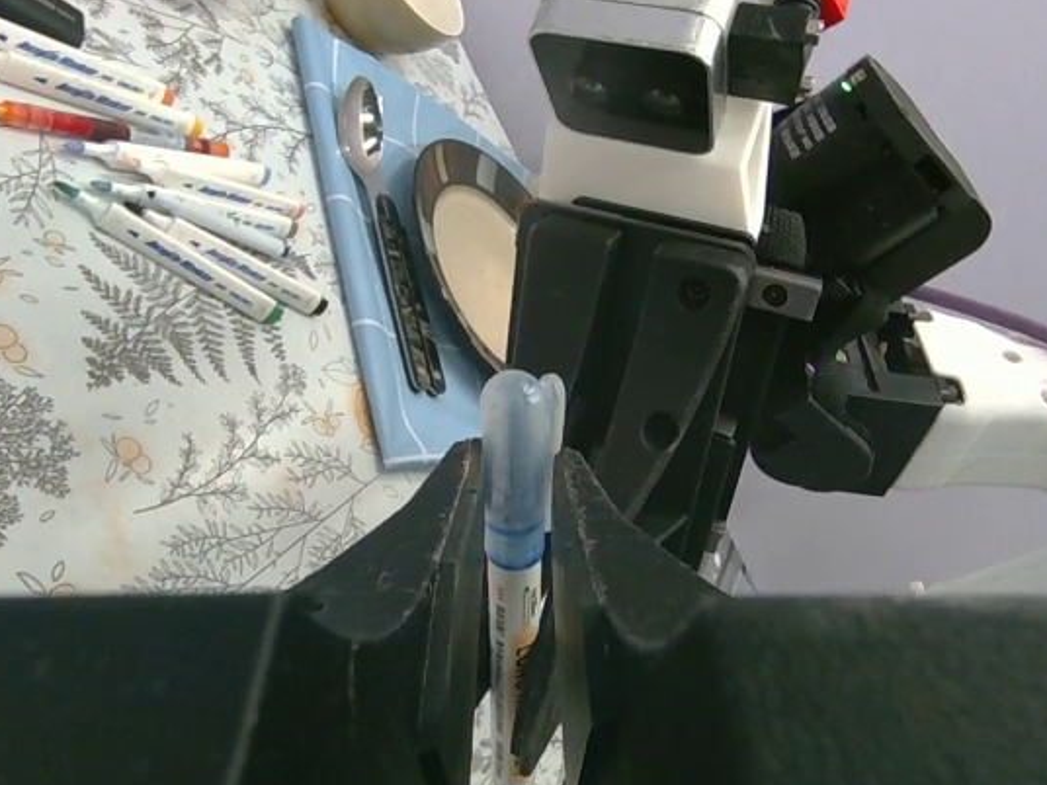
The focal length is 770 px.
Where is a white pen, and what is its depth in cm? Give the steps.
Location: (112, 217)
Opposite edges: (57, 182), (276, 321)
Size in the image = sqrt((276 - 57)^2 + (321 - 182)^2) = 259 px
Physical size ≈ 11.1 cm
Depth = focal length * physical size / size in the image = 770 * 11.1 / 259 = 33.0 cm
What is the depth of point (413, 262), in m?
0.493
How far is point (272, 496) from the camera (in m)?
0.346
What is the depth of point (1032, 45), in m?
0.609
